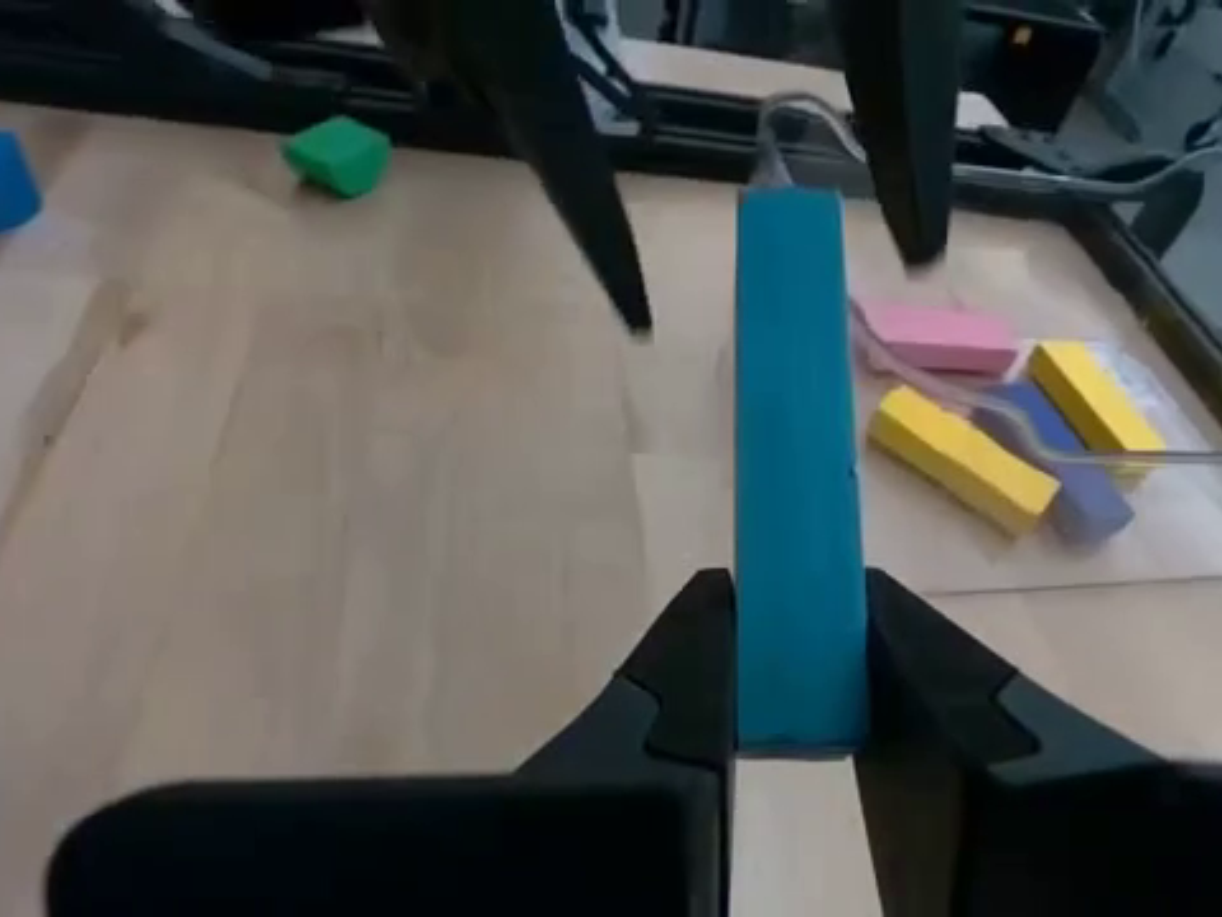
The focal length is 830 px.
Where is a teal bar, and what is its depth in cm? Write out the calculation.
Location: (800, 587)
Opposite edges: (737, 473), (854, 471)
Apparent span = √((854 - 737)² + (473 - 471)²) = 117 px
Real span ≈ 1.4 cm
Distance from the camera = focal length · real span / apparent span = 830 · 1.4 / 117 = 9.9 cm
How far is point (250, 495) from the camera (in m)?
0.26
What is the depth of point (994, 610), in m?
0.30
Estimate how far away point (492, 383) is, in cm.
32.0
